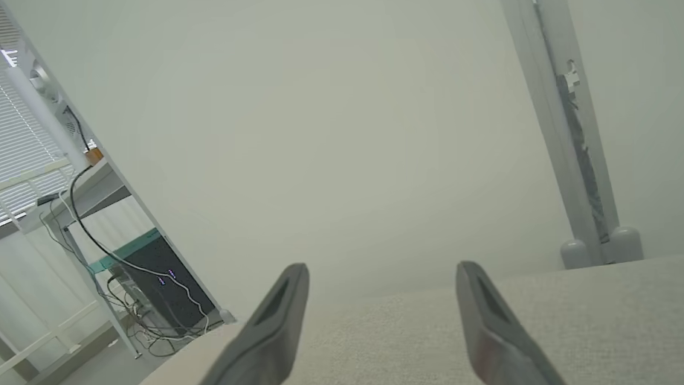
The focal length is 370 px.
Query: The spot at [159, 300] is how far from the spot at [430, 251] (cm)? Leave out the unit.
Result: 130.9
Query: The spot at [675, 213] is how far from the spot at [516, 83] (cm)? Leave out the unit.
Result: 29.1
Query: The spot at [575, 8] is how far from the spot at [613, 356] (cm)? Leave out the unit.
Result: 43.3
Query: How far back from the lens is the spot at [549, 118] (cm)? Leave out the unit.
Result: 50.7
